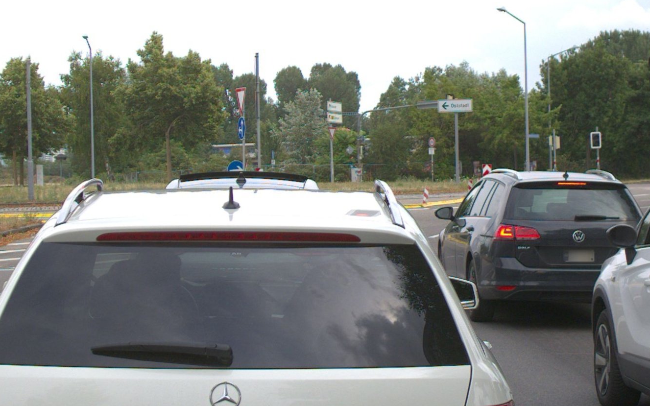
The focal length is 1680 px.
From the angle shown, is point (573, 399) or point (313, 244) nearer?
point (313, 244)

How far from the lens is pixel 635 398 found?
33.6 feet

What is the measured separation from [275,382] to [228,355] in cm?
17

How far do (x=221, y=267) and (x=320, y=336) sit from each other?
0.65 m

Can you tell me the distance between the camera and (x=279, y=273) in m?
4.39

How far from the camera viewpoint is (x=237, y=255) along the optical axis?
4.59 metres

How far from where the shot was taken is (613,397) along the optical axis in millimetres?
10638

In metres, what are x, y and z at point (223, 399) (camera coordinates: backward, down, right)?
(-4.30, 0.50, -0.26)

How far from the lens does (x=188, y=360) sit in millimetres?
4366

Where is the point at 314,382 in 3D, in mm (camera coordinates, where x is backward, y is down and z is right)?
(-4276, 455, -27)

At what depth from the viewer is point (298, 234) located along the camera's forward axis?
186 inches

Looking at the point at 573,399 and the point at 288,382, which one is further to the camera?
the point at 573,399

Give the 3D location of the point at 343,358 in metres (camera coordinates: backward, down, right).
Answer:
(-4.36, 0.40, 0.05)

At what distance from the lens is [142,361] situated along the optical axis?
14.6 feet

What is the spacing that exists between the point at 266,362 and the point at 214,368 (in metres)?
0.14

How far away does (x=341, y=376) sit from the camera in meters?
4.32

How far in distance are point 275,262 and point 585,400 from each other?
267 inches

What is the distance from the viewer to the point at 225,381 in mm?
4317

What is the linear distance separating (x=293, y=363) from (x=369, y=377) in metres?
0.20

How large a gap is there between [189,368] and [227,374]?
105 mm
